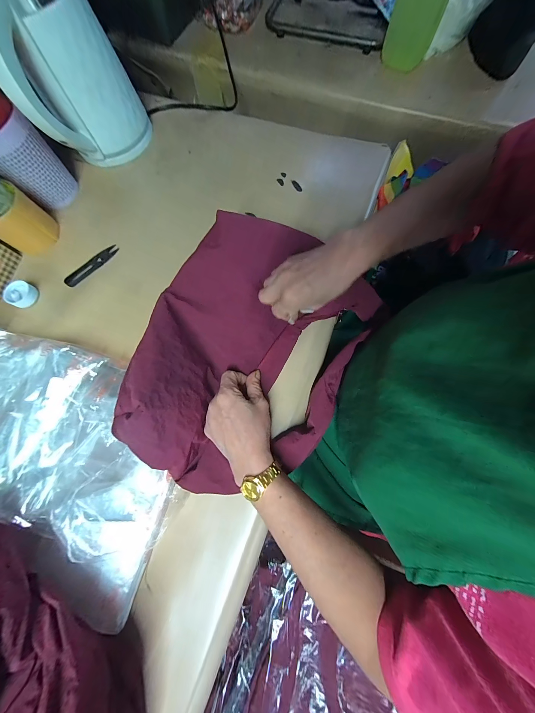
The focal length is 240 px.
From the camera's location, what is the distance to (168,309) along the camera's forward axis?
1.066 ft

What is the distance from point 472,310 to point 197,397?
292 millimetres

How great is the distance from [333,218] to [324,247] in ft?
0.78

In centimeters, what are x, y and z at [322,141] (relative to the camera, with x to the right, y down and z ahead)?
(10.3, -40.4, 44.5)

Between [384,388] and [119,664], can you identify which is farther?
[119,664]

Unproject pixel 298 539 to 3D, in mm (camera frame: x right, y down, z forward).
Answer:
(32, 188, 245)

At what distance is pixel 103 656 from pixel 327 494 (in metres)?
0.31

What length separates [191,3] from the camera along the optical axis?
0.56 m

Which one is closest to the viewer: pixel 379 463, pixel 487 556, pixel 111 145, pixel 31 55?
pixel 487 556

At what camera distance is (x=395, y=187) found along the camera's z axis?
1.542ft

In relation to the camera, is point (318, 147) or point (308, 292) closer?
point (308, 292)

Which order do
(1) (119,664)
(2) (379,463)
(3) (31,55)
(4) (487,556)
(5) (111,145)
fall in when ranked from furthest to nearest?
1. (5) (111,145)
2. (3) (31,55)
3. (1) (119,664)
4. (2) (379,463)
5. (4) (487,556)

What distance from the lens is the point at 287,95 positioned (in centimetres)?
55.1

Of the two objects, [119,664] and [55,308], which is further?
[55,308]

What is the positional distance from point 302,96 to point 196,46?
10.43 inches

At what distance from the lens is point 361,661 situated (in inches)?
8.60

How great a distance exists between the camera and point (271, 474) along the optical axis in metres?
0.26

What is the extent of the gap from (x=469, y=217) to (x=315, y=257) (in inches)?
6.88

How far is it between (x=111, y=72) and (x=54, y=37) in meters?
0.07

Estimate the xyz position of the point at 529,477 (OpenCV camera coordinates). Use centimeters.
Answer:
(14.2, 6.6, 12.9)

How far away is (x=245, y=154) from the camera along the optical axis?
443 millimetres

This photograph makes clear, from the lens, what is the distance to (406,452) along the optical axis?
190 millimetres

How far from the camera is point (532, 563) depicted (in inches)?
4.95
